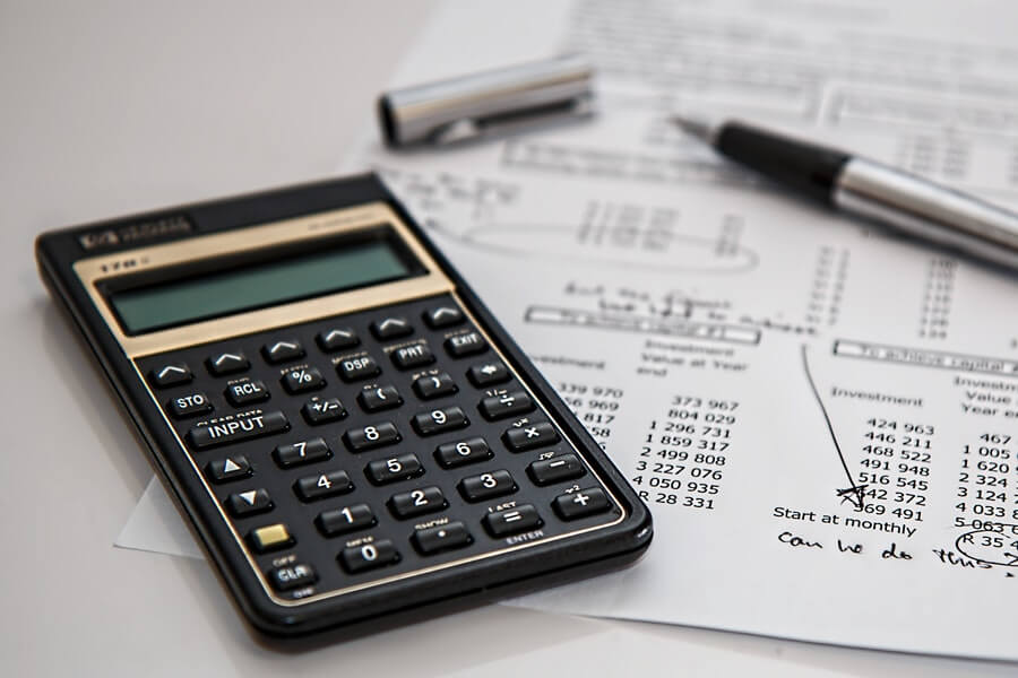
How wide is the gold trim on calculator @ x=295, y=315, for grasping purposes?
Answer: 7.4 centimeters
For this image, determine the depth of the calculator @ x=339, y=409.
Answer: 38.9 centimeters
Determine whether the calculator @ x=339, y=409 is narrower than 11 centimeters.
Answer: yes
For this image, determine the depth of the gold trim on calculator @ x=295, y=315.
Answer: 41.4 centimeters
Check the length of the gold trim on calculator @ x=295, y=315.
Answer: 13.4 centimeters
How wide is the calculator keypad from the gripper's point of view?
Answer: 5.7 centimeters
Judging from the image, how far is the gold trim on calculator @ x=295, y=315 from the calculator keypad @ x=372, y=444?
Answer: 4.6 centimeters
